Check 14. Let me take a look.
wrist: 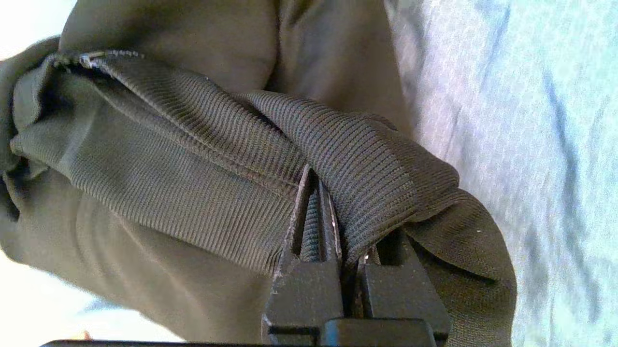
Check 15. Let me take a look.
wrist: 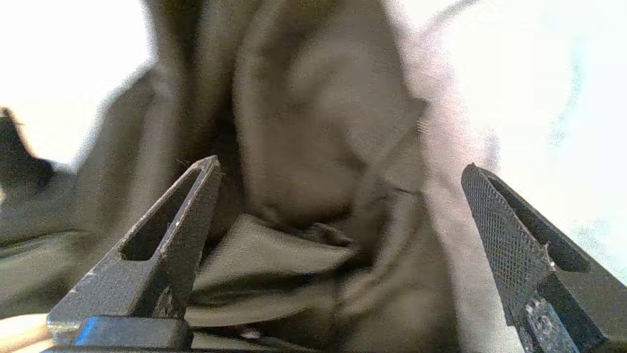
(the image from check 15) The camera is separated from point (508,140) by 21 cm.
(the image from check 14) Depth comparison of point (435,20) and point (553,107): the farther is point (435,20).
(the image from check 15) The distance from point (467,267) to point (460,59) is 15 cm.
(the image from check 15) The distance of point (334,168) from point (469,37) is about 14 cm.
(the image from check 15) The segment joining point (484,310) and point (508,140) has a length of 12 cm.
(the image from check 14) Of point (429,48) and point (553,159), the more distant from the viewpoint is point (429,48).
